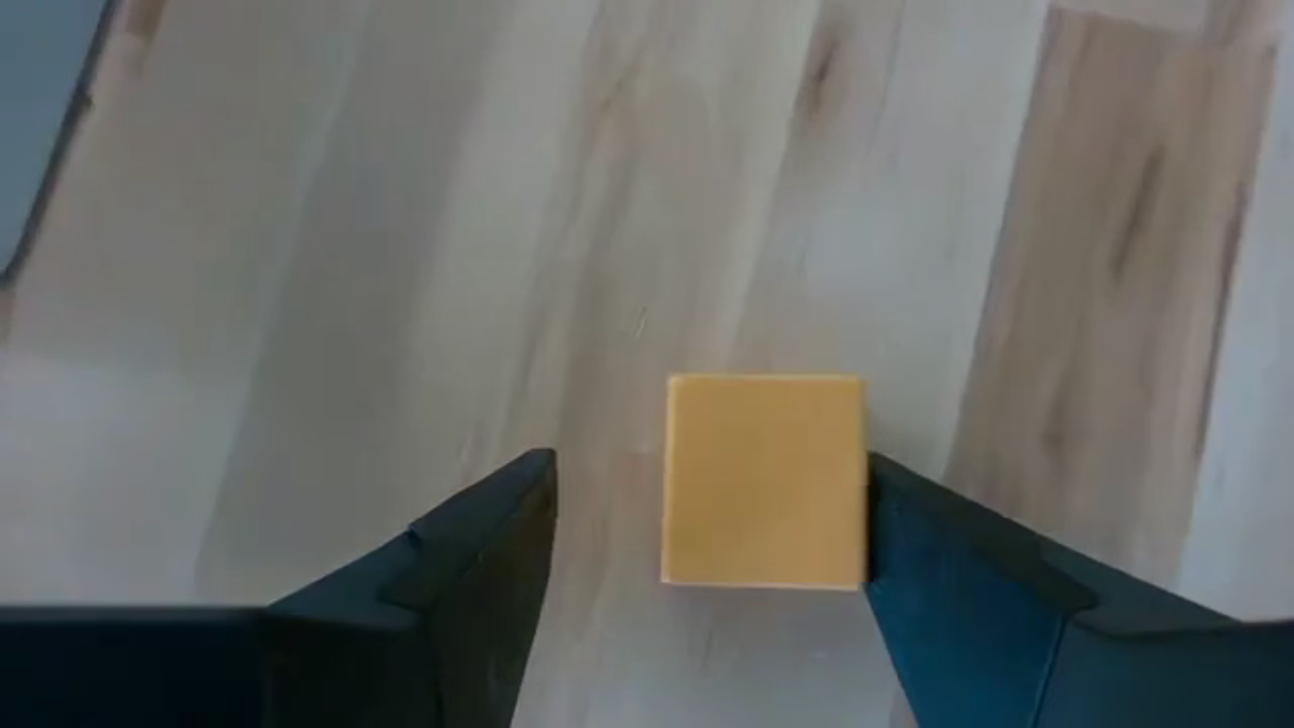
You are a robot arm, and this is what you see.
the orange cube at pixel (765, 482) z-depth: 3.8in.
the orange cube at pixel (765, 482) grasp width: 1.2in.
